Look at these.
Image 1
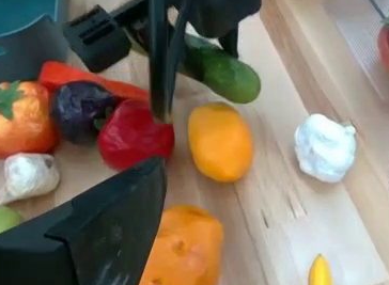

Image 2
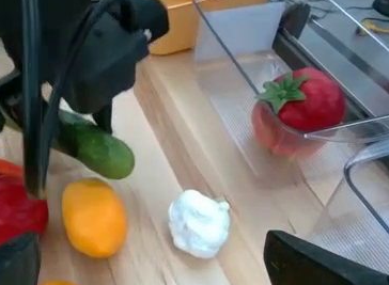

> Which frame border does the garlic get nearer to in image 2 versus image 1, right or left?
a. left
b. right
a
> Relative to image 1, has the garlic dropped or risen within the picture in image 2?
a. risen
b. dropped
b
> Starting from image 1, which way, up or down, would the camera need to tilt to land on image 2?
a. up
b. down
a
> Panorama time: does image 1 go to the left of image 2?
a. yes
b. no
a
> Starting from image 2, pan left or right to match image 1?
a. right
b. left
b
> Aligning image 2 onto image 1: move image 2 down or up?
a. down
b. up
b
